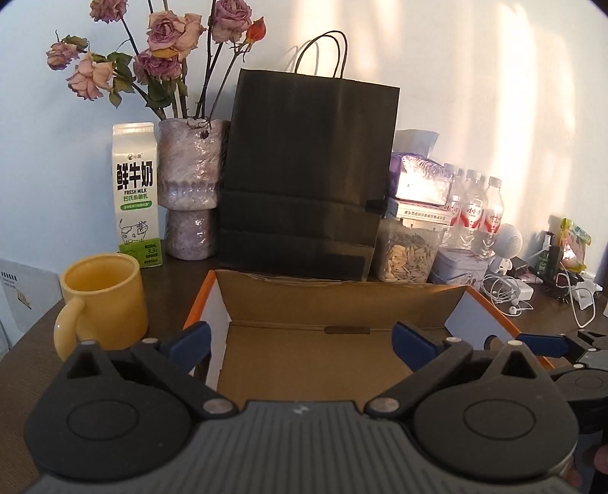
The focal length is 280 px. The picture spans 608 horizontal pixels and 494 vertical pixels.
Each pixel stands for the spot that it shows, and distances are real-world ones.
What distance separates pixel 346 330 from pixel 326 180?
0.23 meters

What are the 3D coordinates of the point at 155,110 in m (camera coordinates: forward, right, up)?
(0.370, -0.233, 0.229)

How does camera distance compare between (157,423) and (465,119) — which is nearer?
(157,423)

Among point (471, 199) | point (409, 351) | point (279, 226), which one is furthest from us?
point (471, 199)

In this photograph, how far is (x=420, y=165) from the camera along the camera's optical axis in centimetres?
39.0

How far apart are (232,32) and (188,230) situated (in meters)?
0.32

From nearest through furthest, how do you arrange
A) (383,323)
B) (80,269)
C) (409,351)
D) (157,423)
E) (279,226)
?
(157,423) → (409,351) → (80,269) → (383,323) → (279,226)

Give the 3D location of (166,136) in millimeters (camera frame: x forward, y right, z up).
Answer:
(380, -210, 182)

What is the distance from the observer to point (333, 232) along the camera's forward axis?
454mm

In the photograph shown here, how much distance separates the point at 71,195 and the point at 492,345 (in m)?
0.87

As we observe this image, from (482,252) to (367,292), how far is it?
408mm

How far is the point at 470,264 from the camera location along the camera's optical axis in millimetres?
460

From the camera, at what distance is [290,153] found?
0.41 m

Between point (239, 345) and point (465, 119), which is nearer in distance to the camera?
point (239, 345)

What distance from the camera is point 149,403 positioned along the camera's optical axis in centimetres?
5.3

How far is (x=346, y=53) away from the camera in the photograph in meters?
0.43

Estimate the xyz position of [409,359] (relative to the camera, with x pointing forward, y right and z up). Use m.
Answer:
(0.117, 0.049, -0.048)

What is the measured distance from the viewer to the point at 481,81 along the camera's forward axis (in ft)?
1.46

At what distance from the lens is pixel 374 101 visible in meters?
0.38

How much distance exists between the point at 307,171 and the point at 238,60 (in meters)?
0.27

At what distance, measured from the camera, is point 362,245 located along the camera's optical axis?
45.9 centimetres

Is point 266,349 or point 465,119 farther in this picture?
point 465,119

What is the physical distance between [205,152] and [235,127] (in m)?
0.06
